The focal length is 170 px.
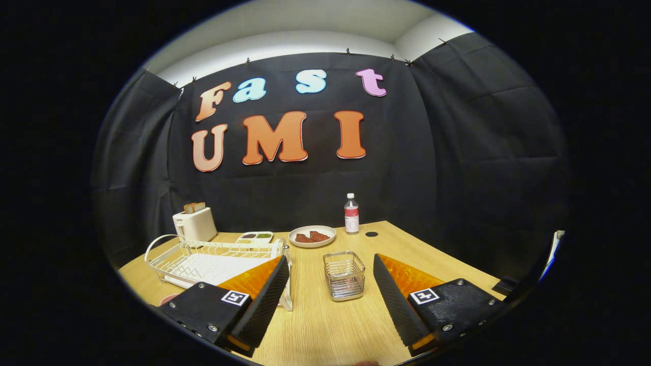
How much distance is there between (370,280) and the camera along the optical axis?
33.9cm

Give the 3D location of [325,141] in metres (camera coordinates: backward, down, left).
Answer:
(-0.807, -0.277, 0.026)

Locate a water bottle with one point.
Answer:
[351,214]

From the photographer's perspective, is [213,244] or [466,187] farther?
[466,187]

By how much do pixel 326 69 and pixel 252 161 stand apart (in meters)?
0.786

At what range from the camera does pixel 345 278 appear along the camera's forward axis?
0.256 m

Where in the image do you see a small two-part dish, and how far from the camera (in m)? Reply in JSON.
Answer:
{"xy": [255, 237], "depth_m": 0.640}

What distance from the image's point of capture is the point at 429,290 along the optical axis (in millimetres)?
66

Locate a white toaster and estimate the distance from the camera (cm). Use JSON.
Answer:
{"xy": [195, 222], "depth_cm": 47.9}

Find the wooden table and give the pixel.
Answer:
[325, 325]

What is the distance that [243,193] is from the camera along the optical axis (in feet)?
2.581

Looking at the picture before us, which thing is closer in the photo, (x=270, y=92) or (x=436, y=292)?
(x=436, y=292)

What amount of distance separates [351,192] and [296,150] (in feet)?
1.207

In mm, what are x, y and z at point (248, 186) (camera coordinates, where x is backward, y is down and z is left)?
(-787, -19, 422)

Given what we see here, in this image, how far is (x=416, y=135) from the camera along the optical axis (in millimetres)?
805

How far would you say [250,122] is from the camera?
2.504 ft

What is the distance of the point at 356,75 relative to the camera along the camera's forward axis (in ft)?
2.606

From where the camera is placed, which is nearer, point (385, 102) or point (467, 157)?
point (467, 157)

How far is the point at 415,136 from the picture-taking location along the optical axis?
806 millimetres

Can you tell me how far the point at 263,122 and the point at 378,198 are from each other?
769mm

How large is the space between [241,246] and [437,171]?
1.012m

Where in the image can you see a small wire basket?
(345,275)

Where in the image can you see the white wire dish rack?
(213,256)
